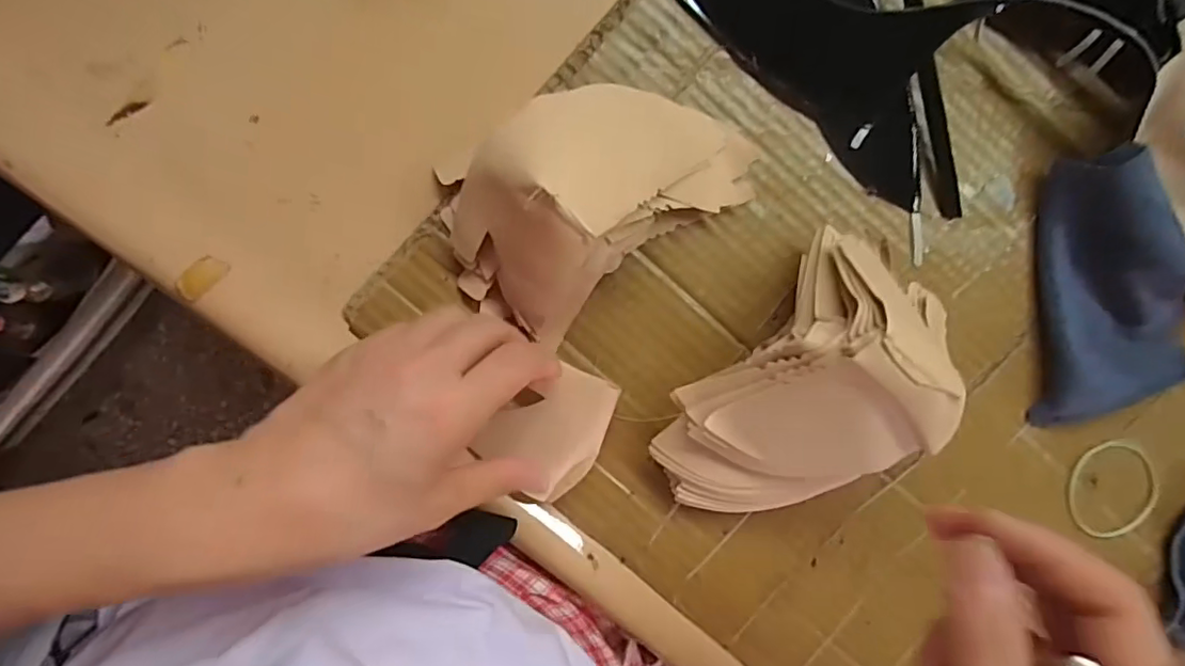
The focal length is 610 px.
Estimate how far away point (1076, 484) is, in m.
0.343
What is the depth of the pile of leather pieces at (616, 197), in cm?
29.1
